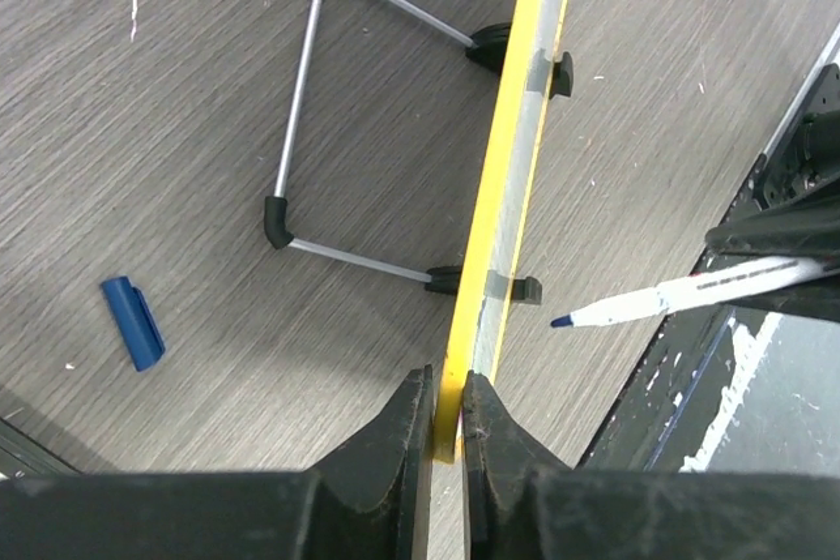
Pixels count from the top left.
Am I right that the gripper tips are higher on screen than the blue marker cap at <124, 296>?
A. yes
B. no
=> B.
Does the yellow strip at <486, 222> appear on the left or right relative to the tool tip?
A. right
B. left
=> A.
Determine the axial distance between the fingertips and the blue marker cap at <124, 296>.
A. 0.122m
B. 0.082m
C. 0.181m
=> B.
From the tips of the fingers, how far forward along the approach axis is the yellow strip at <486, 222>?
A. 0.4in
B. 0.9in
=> B.
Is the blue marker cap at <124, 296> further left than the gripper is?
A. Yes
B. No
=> A.
